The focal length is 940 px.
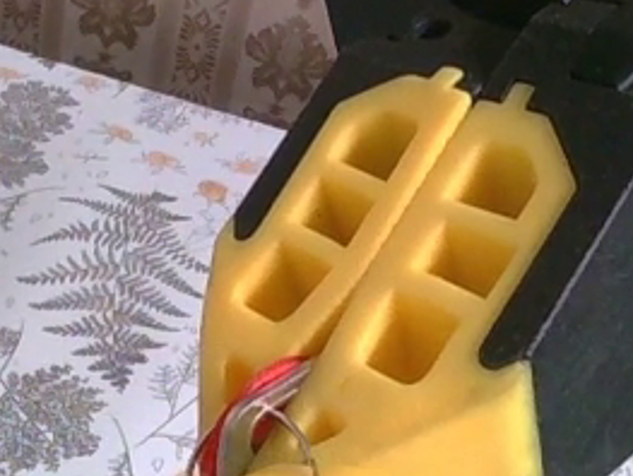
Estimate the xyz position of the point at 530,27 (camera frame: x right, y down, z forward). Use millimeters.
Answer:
(30, -29, 129)

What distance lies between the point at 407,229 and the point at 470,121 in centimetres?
1.8

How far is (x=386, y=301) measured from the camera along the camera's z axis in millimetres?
119

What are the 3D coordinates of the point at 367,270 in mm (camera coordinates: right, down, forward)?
(6, 4, 123)

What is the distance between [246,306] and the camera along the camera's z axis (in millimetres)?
130

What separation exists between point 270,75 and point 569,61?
1.989 feet

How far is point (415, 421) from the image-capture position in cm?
11.0

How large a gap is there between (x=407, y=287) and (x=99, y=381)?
0.366 m

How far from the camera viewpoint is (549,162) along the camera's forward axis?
11.8 cm

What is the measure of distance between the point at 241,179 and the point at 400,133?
19.06 inches

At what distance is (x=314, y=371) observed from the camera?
0.118m

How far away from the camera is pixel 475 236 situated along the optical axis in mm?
118

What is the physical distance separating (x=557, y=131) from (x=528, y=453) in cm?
4.0

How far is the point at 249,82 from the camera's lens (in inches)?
28.52

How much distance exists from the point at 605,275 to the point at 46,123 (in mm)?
541

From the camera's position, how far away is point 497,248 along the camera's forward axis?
4.57 inches

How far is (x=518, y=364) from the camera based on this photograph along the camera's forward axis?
0.108 meters

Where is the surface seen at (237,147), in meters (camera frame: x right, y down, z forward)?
(-0.054, -0.062, 0.637)
